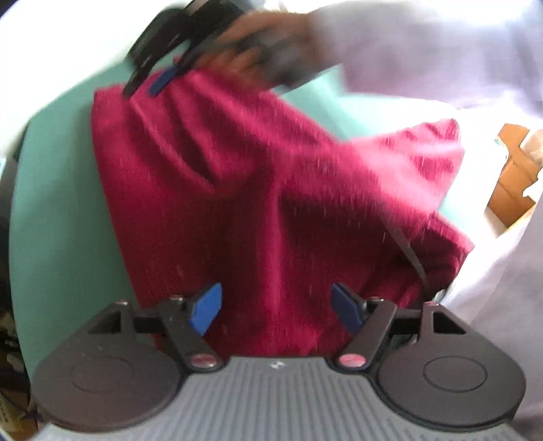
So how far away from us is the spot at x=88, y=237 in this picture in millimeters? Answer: 221 mm.
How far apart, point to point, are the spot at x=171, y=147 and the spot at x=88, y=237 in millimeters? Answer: 144 mm.
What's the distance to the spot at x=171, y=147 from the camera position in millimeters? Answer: 278 mm.
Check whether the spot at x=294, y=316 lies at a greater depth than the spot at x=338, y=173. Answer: No.
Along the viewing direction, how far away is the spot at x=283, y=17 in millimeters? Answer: 171 mm.
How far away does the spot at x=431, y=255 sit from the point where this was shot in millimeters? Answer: 197 mm.
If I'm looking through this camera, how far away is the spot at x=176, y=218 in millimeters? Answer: 222 mm.
